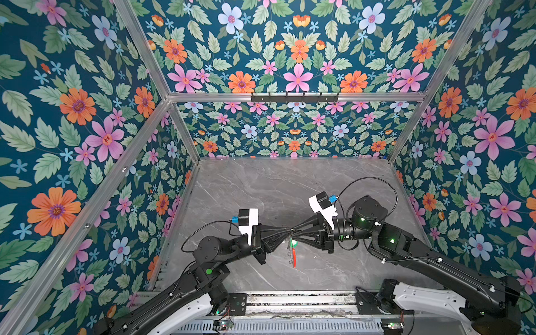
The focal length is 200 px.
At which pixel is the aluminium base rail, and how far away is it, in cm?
(276, 304), 76.9 cm
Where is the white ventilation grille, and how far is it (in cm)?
(344, 326), 71.6 cm
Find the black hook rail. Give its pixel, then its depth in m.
(320, 99), 0.932 m
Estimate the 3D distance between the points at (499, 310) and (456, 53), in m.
0.877
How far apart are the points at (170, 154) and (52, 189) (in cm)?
53.2
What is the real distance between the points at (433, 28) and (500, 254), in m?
0.817
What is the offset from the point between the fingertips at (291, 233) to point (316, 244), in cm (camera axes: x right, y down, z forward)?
6.1, 2.5, -1.9
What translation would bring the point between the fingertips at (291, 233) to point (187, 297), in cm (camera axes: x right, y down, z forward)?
-25.1, 13.7, -5.5
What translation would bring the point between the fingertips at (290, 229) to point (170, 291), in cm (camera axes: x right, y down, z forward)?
-28.5, 13.4, -4.9
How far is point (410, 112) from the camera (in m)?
1.032
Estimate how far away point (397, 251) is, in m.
0.463
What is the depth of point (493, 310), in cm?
40.9
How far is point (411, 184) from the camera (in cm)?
109.5
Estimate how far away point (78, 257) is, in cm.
56.6
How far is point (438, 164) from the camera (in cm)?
90.4
